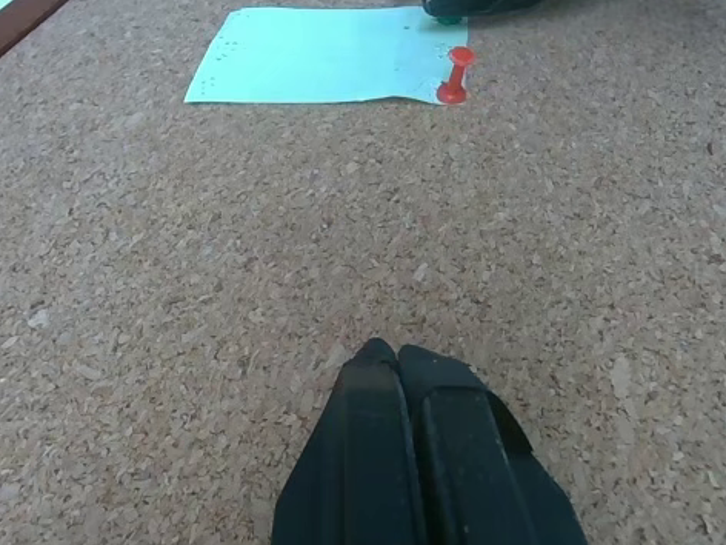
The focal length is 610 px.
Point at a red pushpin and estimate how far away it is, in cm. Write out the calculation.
Location: (452, 94)
Endpoints: (449, 103), (462, 46)
Span in pixels = sqrt((462 - 449)^2 + (103 - 46)^2) = 58 px
True span ≈ 1.4 cm
Distance from the camera = focal length * true span / span in pixels = 610 * 1.4 / 58 = 14.7 cm
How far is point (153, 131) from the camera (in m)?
0.156
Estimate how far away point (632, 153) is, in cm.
13.6
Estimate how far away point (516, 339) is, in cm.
10.9
